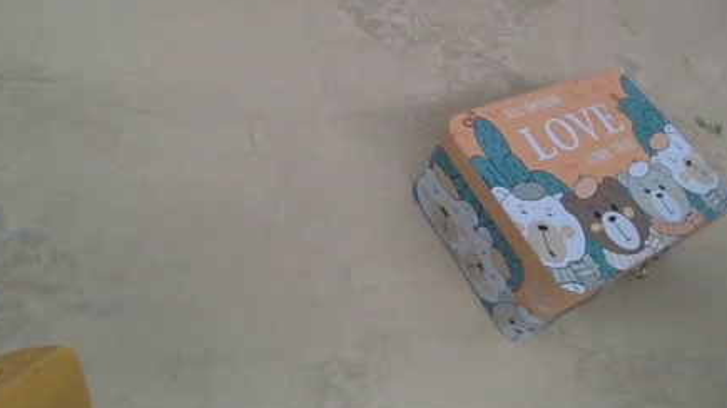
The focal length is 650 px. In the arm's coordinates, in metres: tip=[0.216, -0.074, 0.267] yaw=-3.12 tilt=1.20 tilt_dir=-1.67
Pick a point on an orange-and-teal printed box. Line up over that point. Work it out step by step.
Orange-and-teal printed box: pixel (555, 188)
Where the gripper would land: below the picture
Error right in the picture ≈ 0.155 m
Error up in the picture ≈ 0.196 m
Picture right, in the arm's axes = (cos(yaw), sin(yaw)) = (cos(-3.12), sin(-3.12)) = (-1.000, -0.022)
Picture up, in the arm's axes = (-sin(yaw), cos(yaw)) = (0.022, -1.000)
Move = error right * picture right + error up * picture up = 0.155 * (-1.000, -0.022) + 0.196 * (0.022, -1.000) = (-0.151, -0.199) m
Target = tip + move = (0.216, -0.074) + (-0.151, -0.199) = (0.065, -0.273) m
Distance to move = sqrt((-0.151)^2 + (-0.199)^2) = 0.250 m
Lined up before the move (within 0.02 m)? 0.250 >= 0.02, so no
